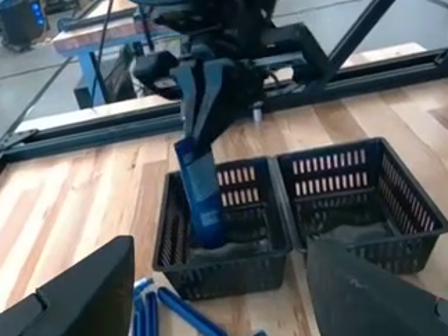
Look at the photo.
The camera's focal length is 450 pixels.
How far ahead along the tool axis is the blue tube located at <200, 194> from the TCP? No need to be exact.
Looks like 26 cm.
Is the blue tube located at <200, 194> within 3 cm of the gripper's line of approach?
No
